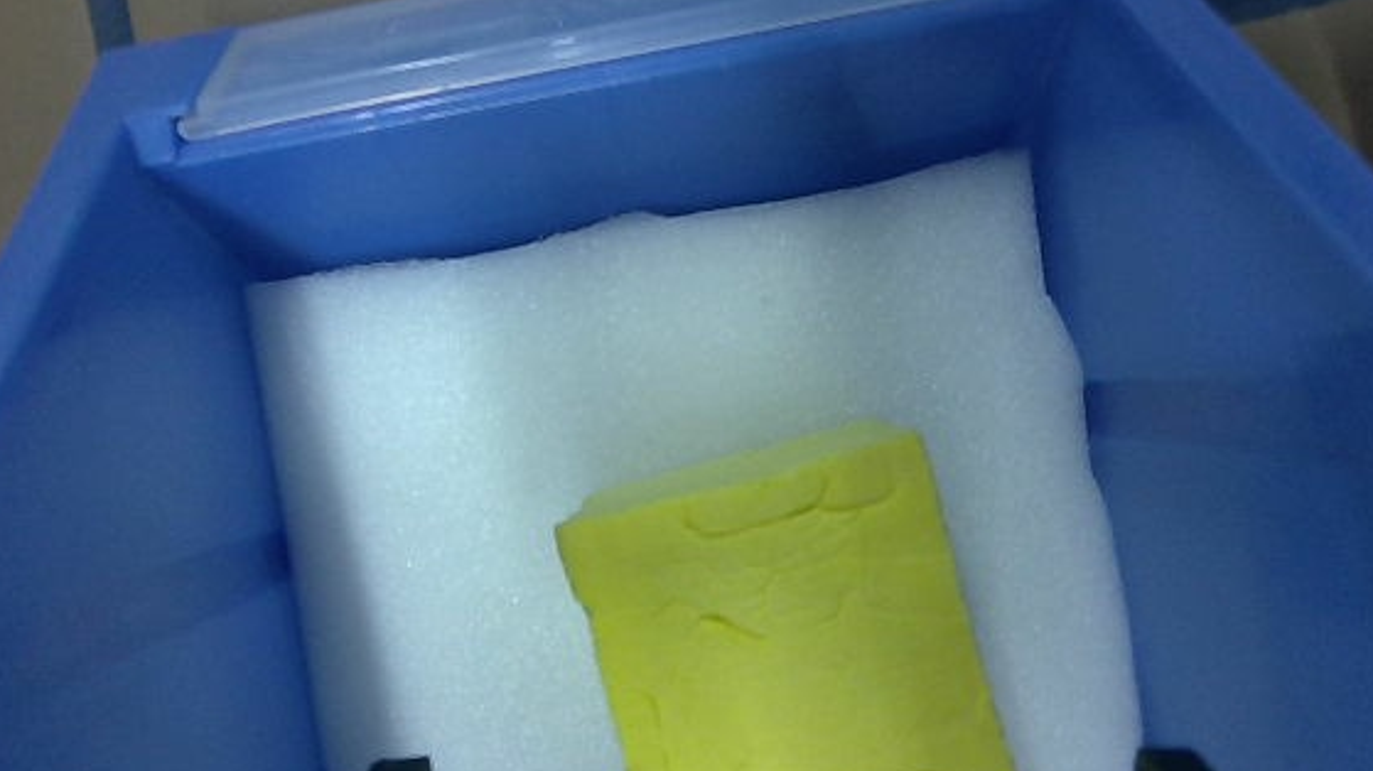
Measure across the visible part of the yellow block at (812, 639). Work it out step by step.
Actual span ≈ 5.9 cm
Opposite edges: (607, 696), (964, 598)
Span in pixels = √((964 − 607)² + (696 − 598)²) = 370 px
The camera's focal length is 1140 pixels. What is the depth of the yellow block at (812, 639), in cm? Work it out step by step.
Depth = focal length × actual span ÷ span in pixels = 1140 × 5.9 ÷ 370 = 18.2 cm
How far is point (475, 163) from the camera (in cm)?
22.2
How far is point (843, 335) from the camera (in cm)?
24.1
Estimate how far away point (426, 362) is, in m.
0.243
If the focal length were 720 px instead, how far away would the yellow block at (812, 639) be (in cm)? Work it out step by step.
Depth = focal length × actual span ÷ span in pixels = 720 × 5.9 ÷ 370 = 11.5 cm
